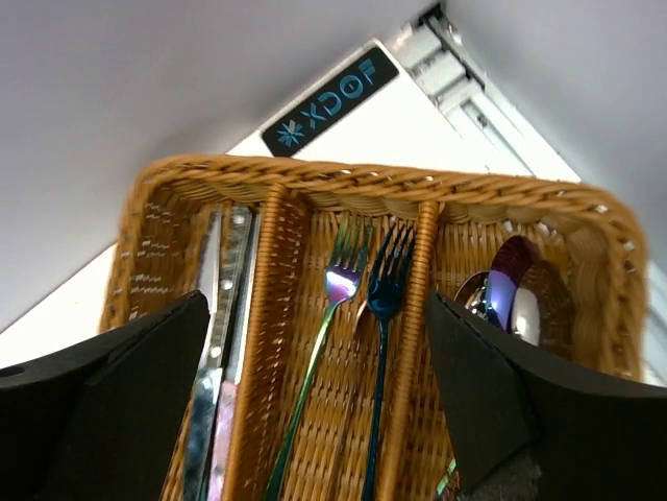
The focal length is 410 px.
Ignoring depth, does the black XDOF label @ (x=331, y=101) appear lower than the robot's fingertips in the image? No
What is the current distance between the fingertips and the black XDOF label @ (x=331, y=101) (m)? About 0.202 metres
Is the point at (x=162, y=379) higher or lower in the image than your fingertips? Lower
